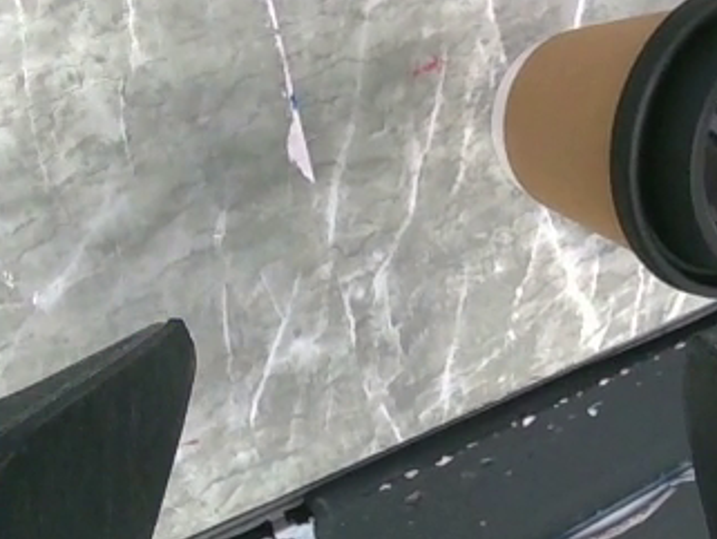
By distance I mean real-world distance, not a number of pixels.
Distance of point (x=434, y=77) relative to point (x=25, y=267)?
That's roughly 14 cm.
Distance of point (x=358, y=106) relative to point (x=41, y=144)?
That's roughly 10 cm.
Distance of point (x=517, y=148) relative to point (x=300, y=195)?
That's roughly 8 cm.
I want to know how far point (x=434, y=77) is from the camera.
It's about 29 cm away.
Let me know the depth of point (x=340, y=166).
Depth: 29 cm.
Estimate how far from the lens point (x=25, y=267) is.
Point (x=25, y=267) sits about 26 cm away.
